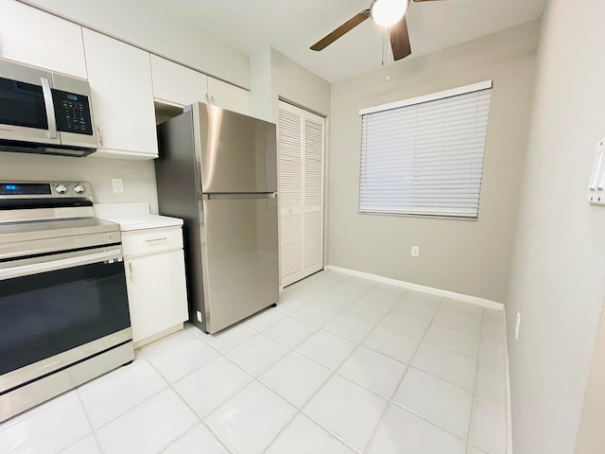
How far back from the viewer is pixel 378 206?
298cm

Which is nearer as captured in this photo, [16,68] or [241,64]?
[16,68]

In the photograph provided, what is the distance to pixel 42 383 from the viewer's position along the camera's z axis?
1303mm

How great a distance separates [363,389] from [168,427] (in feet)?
3.40

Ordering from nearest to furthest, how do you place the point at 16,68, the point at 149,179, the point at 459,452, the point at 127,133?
the point at 459,452 < the point at 16,68 < the point at 127,133 < the point at 149,179

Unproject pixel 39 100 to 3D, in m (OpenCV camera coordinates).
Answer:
(-1.46, -0.70, 1.36)

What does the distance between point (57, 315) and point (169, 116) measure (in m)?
1.82

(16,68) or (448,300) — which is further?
(448,300)

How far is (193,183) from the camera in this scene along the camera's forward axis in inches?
70.2

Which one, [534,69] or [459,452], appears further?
[534,69]

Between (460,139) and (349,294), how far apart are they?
6.33ft

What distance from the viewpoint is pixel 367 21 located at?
1.98m

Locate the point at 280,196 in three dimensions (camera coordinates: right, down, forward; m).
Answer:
(-0.24, -0.34, 2.70)

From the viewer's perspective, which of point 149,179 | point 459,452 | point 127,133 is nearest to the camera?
point 459,452

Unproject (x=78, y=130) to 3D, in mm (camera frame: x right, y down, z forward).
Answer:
(-1369, -588, 1499)

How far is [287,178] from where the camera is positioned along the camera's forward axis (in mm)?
2766

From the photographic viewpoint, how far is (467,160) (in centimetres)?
237

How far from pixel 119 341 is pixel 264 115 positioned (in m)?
2.21

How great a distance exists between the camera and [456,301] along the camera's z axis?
8.30ft

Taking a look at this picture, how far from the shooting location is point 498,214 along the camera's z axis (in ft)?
7.46

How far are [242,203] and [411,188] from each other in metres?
1.87

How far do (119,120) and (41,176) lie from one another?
620 mm

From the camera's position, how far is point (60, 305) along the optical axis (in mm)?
1346
